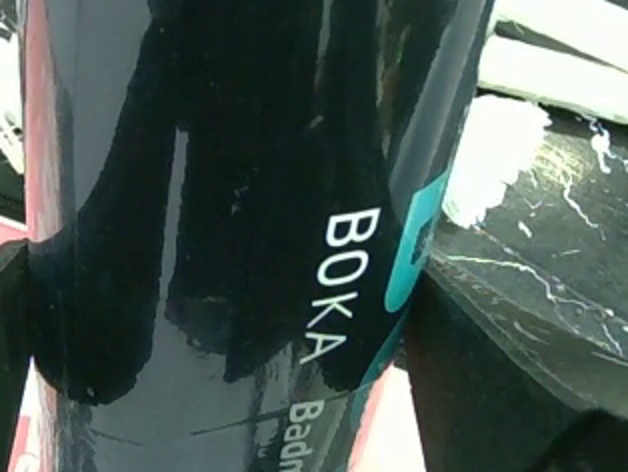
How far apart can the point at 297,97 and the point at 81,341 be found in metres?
0.053

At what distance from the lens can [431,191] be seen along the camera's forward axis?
111 millimetres

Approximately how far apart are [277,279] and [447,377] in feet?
0.113

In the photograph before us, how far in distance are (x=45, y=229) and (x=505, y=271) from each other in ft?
1.022

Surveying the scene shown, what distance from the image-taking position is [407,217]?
0.110 m

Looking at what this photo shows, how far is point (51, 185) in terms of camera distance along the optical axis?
105 mm

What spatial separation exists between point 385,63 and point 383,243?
0.029 metres

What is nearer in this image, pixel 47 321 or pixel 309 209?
pixel 309 209

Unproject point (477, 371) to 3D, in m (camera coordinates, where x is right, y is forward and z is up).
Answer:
(0.021, 0.109, -0.018)

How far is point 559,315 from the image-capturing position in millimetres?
391

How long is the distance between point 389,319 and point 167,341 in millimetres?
35

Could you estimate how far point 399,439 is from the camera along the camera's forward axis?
354mm

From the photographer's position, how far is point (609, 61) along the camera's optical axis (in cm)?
39.0

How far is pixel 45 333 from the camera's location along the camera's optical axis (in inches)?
4.94

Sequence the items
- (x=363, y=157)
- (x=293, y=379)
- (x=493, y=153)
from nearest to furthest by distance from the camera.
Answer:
(x=363, y=157)
(x=293, y=379)
(x=493, y=153)

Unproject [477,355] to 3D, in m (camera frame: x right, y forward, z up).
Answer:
(0.021, 0.109, -0.016)

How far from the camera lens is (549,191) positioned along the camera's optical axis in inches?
15.93

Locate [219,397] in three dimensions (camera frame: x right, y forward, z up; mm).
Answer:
(-14, 116, -23)

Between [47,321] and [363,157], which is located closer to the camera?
[363,157]

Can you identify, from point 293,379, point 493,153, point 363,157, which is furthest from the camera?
point 493,153

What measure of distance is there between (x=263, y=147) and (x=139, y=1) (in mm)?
22

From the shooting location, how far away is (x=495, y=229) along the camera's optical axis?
1.304ft
